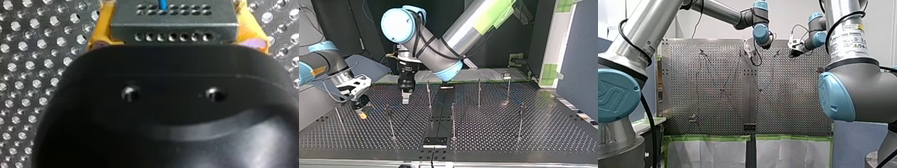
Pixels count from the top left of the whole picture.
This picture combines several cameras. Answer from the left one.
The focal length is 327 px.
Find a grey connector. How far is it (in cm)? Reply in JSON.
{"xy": [174, 17], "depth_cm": 12.5}
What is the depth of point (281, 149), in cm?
7.1
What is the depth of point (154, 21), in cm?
12.3
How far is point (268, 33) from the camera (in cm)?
26.1
